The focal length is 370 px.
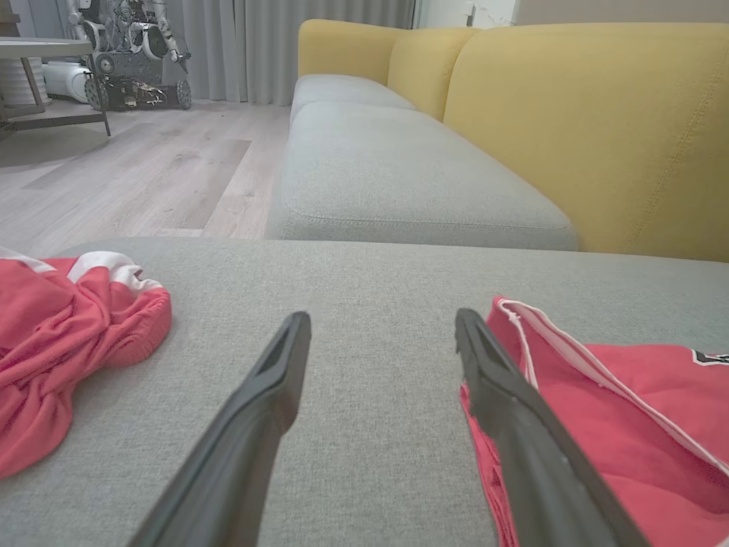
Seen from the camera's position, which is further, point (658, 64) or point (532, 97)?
point (532, 97)

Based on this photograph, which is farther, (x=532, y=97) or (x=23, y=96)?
(x=23, y=96)

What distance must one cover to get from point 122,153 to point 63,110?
1189 mm

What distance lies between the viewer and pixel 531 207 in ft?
2.216

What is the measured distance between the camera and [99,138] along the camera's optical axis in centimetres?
204.8

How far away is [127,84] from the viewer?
2680mm

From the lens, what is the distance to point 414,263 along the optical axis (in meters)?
0.399

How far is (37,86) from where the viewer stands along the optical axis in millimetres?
2441

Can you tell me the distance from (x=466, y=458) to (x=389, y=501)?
5.1 cm

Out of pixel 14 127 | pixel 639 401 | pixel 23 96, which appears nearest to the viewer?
pixel 639 401

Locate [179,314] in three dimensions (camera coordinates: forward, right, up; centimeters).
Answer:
(29.4, -14.5, -3.3)

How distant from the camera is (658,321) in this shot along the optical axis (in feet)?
1.061

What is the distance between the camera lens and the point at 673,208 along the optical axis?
586mm

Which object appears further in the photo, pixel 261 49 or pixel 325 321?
pixel 261 49

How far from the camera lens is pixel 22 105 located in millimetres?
2464

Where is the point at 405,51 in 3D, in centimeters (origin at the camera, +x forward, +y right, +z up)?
(216.2, 24.1, 128.2)

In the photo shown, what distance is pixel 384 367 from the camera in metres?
0.255

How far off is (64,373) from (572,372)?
11.63 inches

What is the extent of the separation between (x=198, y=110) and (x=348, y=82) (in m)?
1.420

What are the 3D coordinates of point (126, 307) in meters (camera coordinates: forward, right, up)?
(0.263, -0.167, -0.024)

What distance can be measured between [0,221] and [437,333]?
4.967 feet

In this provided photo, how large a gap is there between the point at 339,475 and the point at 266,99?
149.75 inches

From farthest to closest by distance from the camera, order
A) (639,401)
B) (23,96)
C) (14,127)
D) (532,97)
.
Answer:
1. (23,96)
2. (14,127)
3. (532,97)
4. (639,401)
